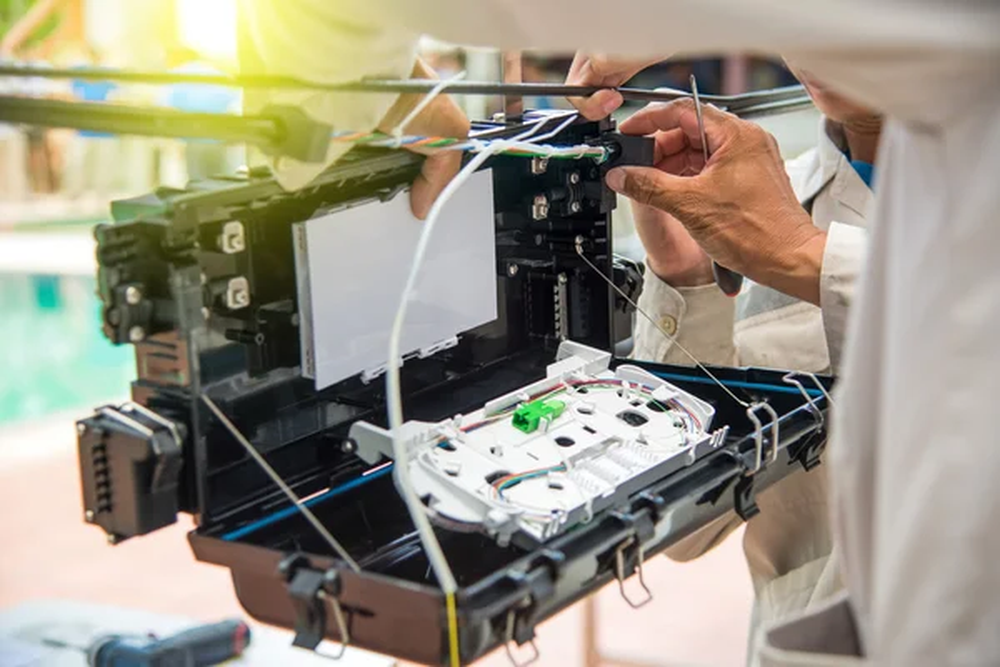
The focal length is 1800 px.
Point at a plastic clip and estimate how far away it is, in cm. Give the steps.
Pixel: (314, 604)
Opposite edges: (295, 554), (332, 659)
Size in the image = sqrt((332 - 295)^2 + (659 - 554)^2) = 111 px
True size: about 5.5 cm
Distance = focal length * true size / size in the image = 1800 * 5.5 / 111 = 89.2 cm
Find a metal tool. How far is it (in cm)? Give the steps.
Pixel: (717, 269)
Opposite edges: (692, 74), (730, 295)
Size in the image = sqrt((730 - 692)^2 + (295 - 74)^2) = 224 px
True size: about 15.7 cm
Distance = focal length * true size / size in the image = 1800 * 15.7 / 224 = 126.2 cm
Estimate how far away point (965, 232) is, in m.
0.76
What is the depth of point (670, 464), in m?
1.02
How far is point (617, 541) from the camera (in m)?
0.94
